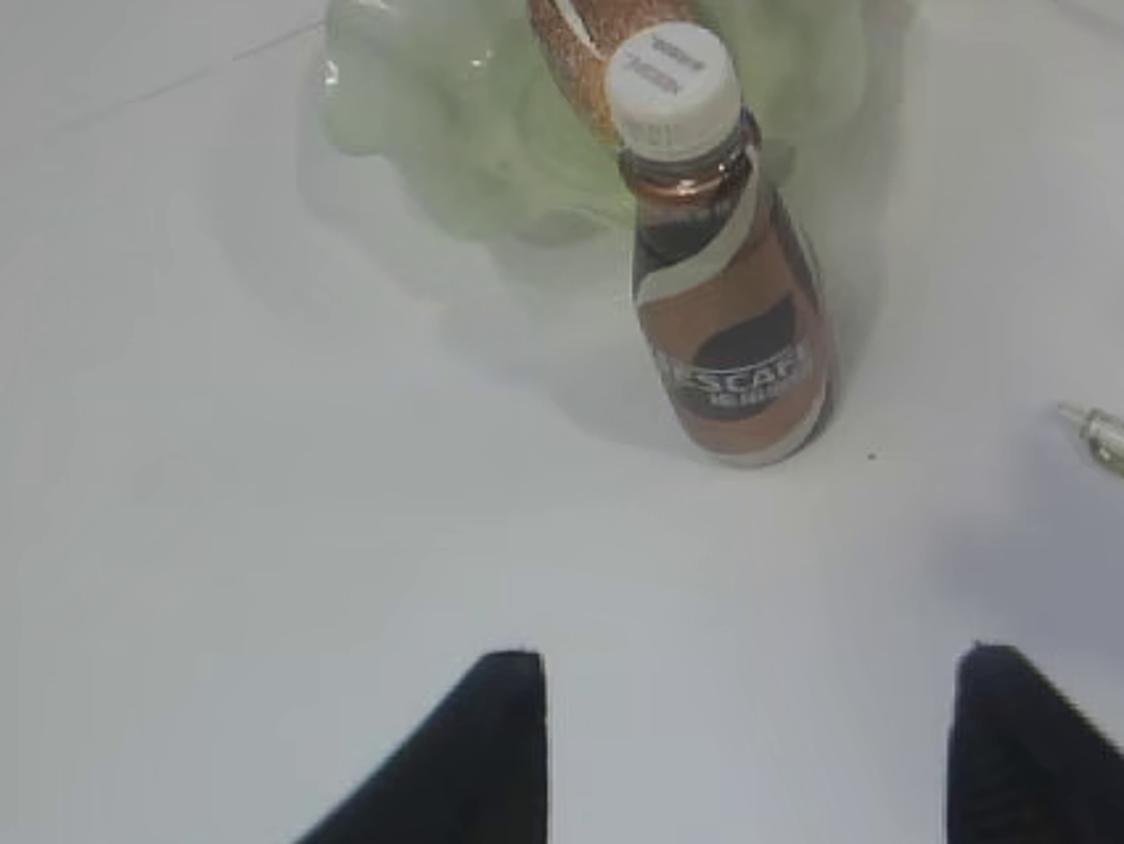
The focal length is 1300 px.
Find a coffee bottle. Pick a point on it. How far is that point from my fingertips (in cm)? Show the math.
Where the fingertips would meet: pixel (746, 743), depth: about 12.0 cm
Coffee bottle: pixel (723, 268), depth: about 34.9 cm
Ahead = object depth - fingertip depth = 34.9 - 12.0 = 22.9 cm
Right of the fingertips: about -0.2 cm
Down from the fingertips: about -6.7 cm
Straight-line distance = sqrt(ahead^2 + right^2 + down^2) = sqrt(22.9^2 + (-0.2)^2 + (-6.7)^2) = 23.9 cm
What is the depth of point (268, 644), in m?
0.435
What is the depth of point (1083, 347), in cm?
43.9
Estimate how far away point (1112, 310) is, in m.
0.443
